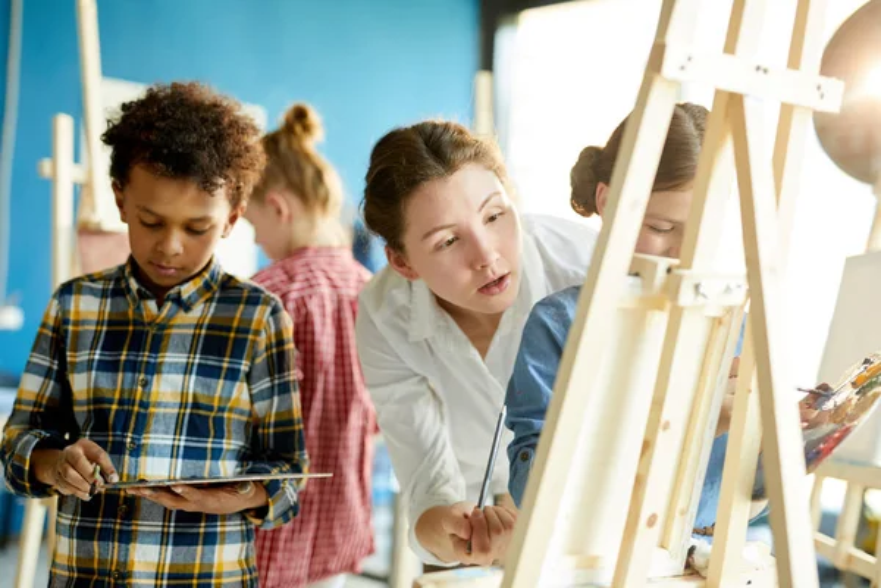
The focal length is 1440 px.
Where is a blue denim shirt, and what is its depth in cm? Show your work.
Pixel: (541, 390)
Edge pixels: (517, 357), (714, 513)
Span in the image = sqrt((714 - 517)^2 + (513 - 357)^2) = 251 px
True span ≈ 28.2 cm
Distance = focal length * true span / span in the image = 1440 * 28.2 / 251 = 161.8 cm
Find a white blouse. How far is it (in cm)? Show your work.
Pixel: (452, 371)
Edge pixels: (411, 544), (532, 215)
Span in the image = sqrt((532 - 411)^2 + (544 - 215)^2) = 351 px
True span ≈ 47.9 cm
Distance = focal length * true span / span in the image = 1440 * 47.9 / 351 = 196.5 cm
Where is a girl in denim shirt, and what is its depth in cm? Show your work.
Pixel: (567, 300)
Edge pixels: (517, 503), (679, 106)
Span in the image = sqrt((679 - 517)^2 + (503 - 106)^2) = 429 px
True span ≈ 48.5 cm
Distance = focal length * true span / span in the image = 1440 * 48.5 / 429 = 162.8 cm
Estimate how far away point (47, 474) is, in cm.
164.9
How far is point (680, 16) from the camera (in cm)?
136.4
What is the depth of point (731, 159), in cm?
144.2
